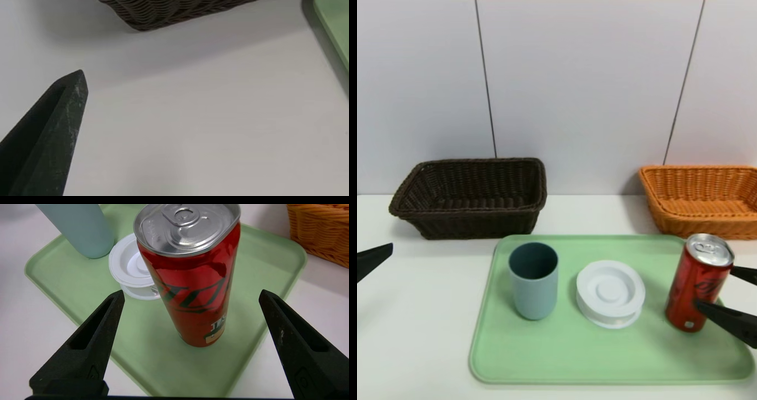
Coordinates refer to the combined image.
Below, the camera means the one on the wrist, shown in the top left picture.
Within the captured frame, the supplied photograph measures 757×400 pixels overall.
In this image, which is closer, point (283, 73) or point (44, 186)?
point (44, 186)

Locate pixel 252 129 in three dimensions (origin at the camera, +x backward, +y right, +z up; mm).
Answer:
(-300, 62, -25)

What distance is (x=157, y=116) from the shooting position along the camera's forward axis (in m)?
0.316

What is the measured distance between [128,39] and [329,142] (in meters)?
0.196

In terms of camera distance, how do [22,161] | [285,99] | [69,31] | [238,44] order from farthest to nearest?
[69,31] → [238,44] → [285,99] → [22,161]

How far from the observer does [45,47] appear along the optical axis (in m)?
0.364

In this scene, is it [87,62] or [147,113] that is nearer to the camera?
[147,113]

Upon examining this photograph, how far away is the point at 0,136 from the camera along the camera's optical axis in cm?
32.5

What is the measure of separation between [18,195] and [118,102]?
0.822ft

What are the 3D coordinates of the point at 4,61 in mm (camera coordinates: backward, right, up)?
(-362, -156, 34)

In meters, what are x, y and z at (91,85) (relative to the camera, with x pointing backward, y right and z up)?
(-0.338, -0.072, 0.011)

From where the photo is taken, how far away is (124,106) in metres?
0.324

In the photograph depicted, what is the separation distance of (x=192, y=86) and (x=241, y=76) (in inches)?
1.67

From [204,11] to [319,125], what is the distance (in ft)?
0.474

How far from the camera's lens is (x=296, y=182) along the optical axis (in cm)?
27.6

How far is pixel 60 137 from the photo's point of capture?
0.102 meters

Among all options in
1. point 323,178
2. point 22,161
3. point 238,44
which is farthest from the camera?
point 238,44

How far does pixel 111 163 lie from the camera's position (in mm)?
301

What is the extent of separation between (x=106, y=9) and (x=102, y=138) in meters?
0.135

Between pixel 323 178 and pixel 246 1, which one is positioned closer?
pixel 323 178

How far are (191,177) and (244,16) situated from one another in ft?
0.523

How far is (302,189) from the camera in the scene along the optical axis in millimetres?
273

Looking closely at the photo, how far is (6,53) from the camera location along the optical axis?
1.200 ft
